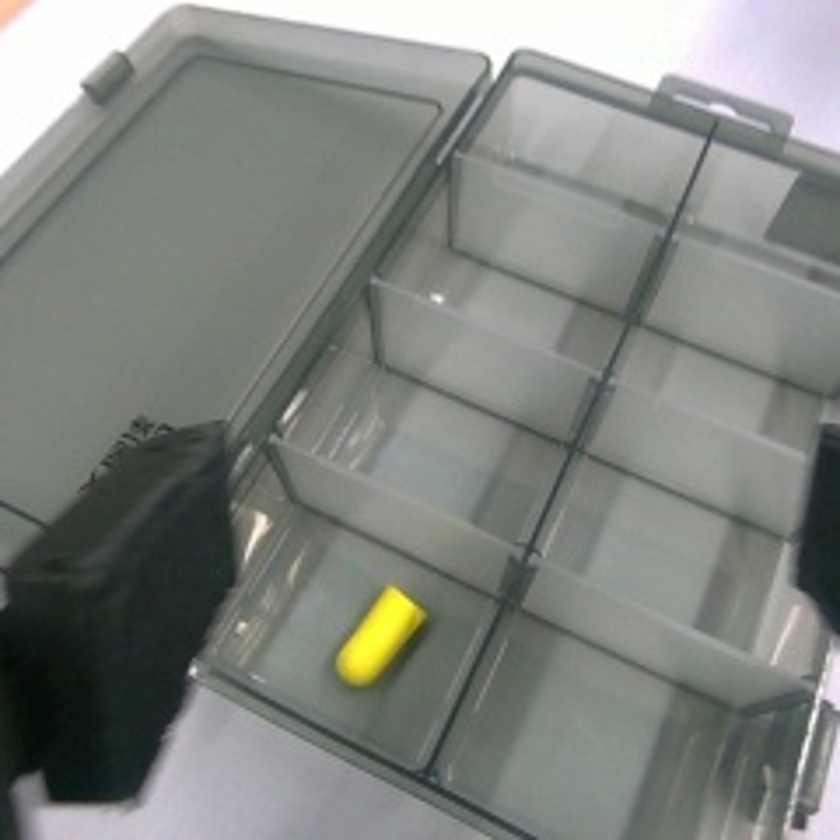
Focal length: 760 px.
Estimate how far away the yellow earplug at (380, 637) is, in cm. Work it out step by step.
True span ≈ 2.5 cm
Edge pixels: (347, 683), (409, 598)
Apparent span = √((409 − 347)² + (683 − 598)²) = 105 px
Depth = focal length × true span / apparent span = 760 × 2.5 / 105 = 18.1 cm
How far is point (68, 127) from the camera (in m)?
0.26
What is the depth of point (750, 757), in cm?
17.7
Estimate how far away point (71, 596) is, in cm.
6.2
